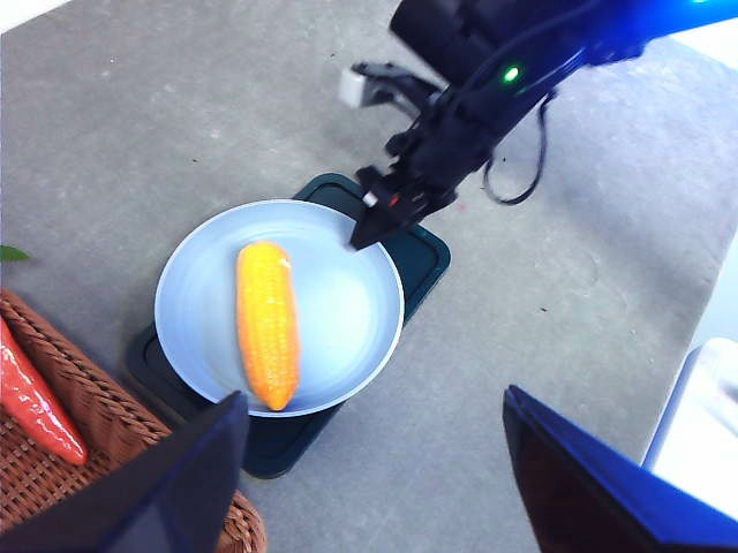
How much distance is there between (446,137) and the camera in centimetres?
36.8

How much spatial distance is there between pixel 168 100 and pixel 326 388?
37.3cm

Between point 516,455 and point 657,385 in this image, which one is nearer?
point 516,455

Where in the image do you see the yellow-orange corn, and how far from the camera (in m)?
(268,324), 0.414 m

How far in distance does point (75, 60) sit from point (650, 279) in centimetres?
66.5

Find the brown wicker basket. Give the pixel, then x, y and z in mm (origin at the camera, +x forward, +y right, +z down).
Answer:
(46, 485), at (361, -228, 144)

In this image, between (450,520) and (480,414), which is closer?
(450,520)

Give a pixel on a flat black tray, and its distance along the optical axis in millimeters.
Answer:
(421, 247), 516 millimeters

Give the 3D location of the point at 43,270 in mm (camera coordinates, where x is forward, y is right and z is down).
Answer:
(456, -290, -6)

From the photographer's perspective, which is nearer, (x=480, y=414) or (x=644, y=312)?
(x=480, y=414)

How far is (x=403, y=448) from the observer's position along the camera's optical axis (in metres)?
0.416

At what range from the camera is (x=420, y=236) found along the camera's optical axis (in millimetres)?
519

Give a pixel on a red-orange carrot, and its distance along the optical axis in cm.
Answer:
[29, 398], 35.5 cm

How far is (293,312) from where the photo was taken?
442mm

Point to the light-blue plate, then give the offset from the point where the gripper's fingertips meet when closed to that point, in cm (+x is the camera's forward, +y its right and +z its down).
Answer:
(352, 300), offset (34.9, -2.4, -0.9)

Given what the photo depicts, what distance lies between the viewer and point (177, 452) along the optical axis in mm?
92

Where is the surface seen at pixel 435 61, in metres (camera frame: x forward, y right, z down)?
(0.349, 0.038, -0.143)

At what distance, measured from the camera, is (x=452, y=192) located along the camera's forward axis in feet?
1.377

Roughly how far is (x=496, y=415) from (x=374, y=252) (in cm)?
17.6

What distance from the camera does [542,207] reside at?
564 mm

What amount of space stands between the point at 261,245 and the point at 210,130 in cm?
18.5

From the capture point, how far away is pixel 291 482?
1.291 ft
